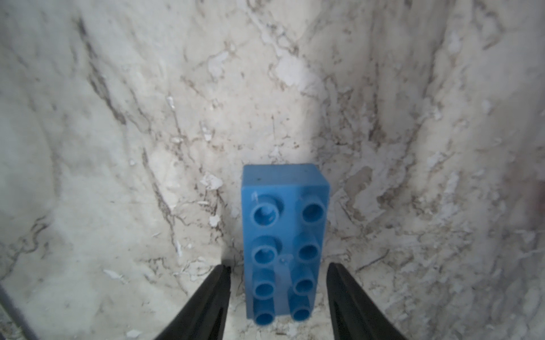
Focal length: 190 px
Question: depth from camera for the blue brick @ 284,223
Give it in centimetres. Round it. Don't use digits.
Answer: seven centimetres

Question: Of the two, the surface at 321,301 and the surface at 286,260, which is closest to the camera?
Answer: the surface at 286,260

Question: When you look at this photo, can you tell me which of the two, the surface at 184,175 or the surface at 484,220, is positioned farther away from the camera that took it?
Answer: the surface at 484,220

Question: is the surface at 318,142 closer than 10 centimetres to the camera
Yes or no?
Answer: yes

